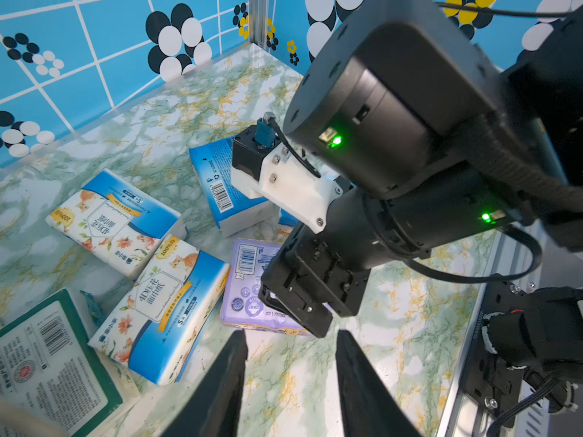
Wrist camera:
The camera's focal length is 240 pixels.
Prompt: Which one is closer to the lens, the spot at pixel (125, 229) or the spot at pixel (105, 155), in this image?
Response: the spot at pixel (125, 229)

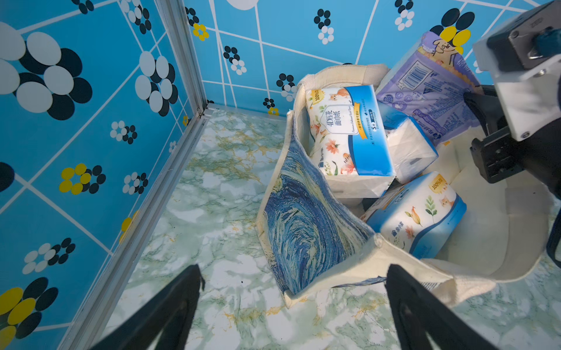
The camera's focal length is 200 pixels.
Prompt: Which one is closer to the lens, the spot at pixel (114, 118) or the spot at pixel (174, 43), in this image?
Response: the spot at pixel (114, 118)

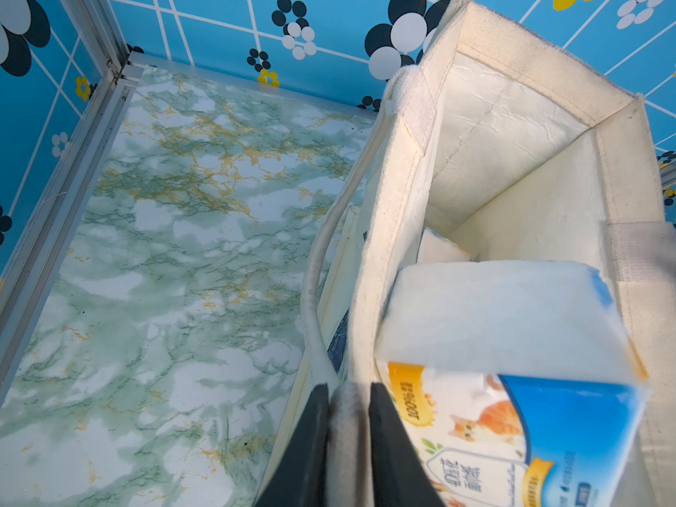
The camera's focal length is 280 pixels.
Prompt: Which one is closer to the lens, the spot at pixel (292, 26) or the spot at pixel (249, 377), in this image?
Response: the spot at pixel (249, 377)

